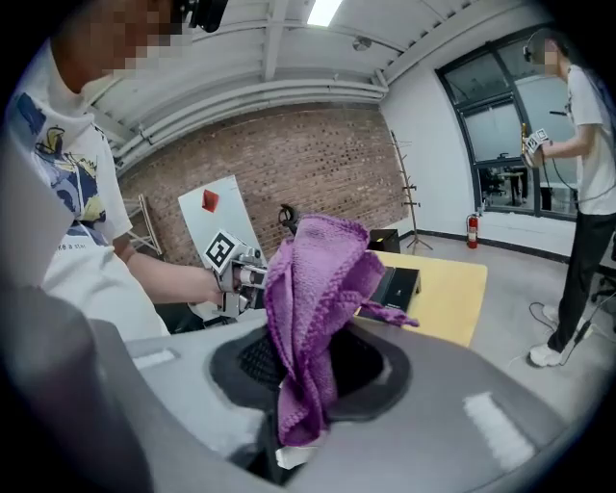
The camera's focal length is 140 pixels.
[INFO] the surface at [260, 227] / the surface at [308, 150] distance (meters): 1.2
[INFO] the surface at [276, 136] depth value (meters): 1.6
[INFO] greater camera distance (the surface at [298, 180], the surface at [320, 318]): surface at [298, 180]
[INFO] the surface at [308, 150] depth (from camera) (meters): 1.7
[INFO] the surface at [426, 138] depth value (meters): 1.5
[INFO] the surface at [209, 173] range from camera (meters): 1.4
